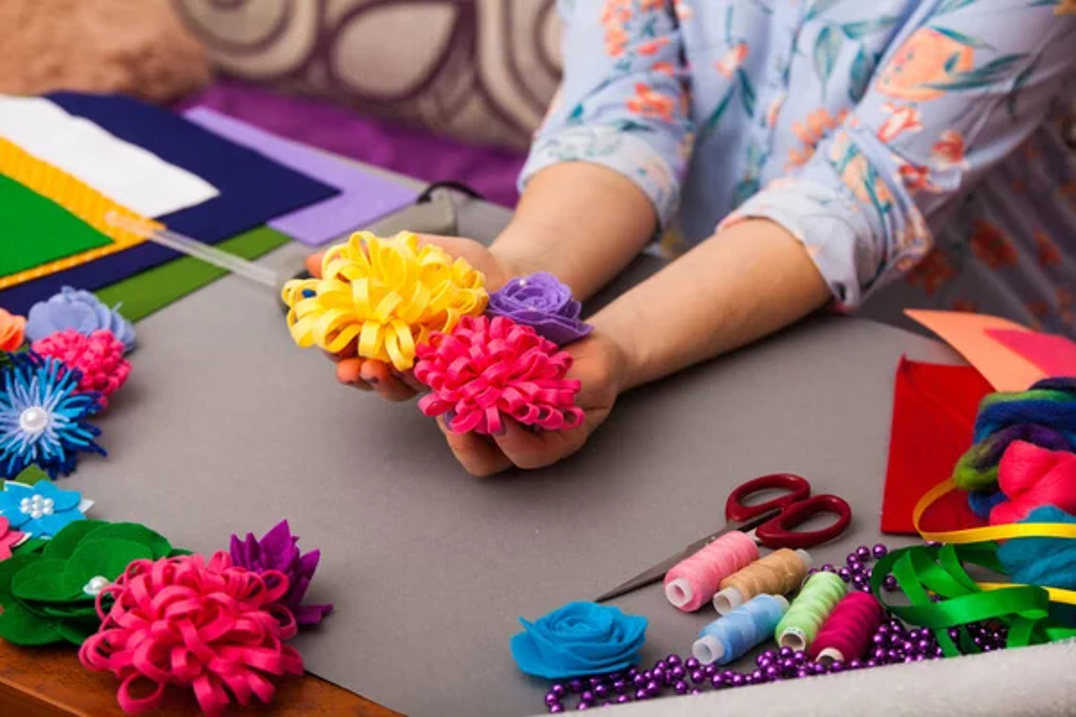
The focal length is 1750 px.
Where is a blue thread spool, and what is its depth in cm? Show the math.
Position in the image: (739, 630)
Edges: (696, 658), (788, 601)
Apparent span = √((788 − 696)² + (658 − 601)²) = 108 px
Actual span ≈ 5.0 cm
Distance = focal length × actual span / apparent span = 1750 × 5.0 / 108 = 81.0 cm
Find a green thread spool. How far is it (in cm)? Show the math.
Position in the image: (809, 610)
Edges: (782, 646), (836, 574)
Apparent span = √((836 − 782)² + (646 − 574)²) = 90 px
Actual span ≈ 4.2 cm
Distance = focal length × actual span / apparent span = 1750 × 4.2 / 90 = 81.7 cm
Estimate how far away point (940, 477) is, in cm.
93.8
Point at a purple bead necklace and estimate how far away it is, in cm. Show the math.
Position in the image: (772, 660)
Edges: (546, 703), (1001, 628)
Apparent span = √((1001 − 546)² + (703 − 628)²) = 461 px
Actual span ≈ 21.1 cm
Distance = focal length × actual span / apparent span = 1750 × 21.1 / 461 = 80.1 cm
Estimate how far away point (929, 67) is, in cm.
105.2
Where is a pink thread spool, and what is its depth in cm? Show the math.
Position in the image: (709, 570)
Edges: (669, 601), (750, 538)
Apparent span = √((750 − 669)² + (601 − 538)²) = 103 px
Actual span ≈ 4.9 cm
Distance = focal length × actual span / apparent span = 1750 × 4.9 / 103 = 83.3 cm
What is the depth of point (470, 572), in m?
0.86
